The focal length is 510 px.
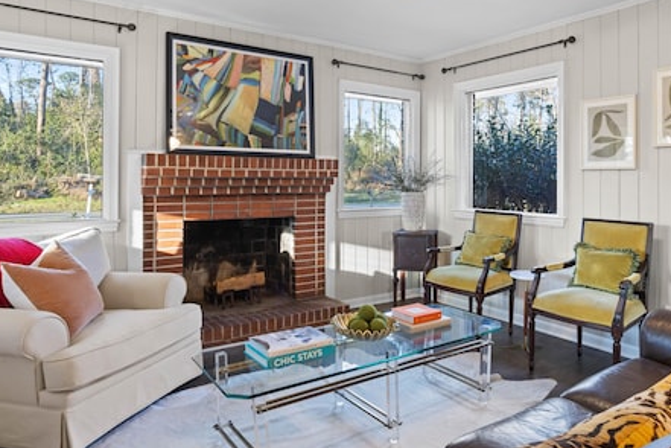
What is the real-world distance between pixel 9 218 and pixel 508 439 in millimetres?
3468

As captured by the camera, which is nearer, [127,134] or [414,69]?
[127,134]

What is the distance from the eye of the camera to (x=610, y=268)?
128 inches

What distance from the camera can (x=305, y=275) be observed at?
4451 mm

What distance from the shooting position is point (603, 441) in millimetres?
909

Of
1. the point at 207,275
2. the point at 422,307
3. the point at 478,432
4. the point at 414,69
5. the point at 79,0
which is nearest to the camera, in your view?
the point at 478,432

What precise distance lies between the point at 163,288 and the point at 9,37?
6.37 ft

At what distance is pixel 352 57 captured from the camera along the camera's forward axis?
15.8ft

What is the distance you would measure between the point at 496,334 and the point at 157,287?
8.34 ft

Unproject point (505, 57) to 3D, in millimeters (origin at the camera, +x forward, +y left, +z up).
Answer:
(4306, -1505, 1469)

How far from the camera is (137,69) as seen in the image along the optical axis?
12.7ft

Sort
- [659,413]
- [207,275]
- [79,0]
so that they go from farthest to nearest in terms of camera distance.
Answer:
[207,275]
[79,0]
[659,413]

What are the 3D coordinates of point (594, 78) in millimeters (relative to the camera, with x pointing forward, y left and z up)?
(3652, -1970, 1107)

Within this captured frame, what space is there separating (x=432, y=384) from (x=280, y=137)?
2.44 metres

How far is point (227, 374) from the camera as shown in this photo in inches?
90.2

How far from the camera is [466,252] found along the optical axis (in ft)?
14.3

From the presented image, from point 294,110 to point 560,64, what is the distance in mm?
2249

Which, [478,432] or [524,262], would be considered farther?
[524,262]

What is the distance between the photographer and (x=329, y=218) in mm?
4681

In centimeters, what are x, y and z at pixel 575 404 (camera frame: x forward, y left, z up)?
(175, -86, -65)

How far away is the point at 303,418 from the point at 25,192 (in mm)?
2469

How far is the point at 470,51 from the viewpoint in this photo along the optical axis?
15.3 ft

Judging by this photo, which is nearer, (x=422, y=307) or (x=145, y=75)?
(x=422, y=307)
